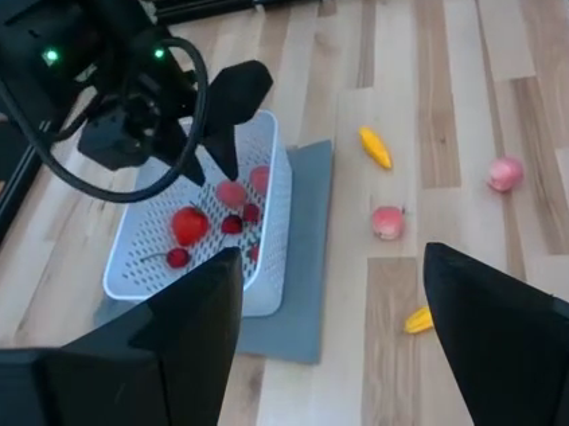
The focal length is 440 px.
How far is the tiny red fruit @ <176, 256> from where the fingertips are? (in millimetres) 370 millimetres, roughly.
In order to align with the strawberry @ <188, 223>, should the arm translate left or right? Left, judging by the image.
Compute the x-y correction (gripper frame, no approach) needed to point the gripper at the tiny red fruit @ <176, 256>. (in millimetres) Go 130 millimetres left and 165 millimetres down.
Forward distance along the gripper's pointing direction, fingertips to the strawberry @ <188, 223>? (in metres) The strawberry @ <188, 223> is 0.321 metres ahead.
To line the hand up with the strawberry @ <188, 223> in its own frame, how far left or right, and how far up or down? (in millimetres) Go 118 millimetres left and 136 millimetres down.
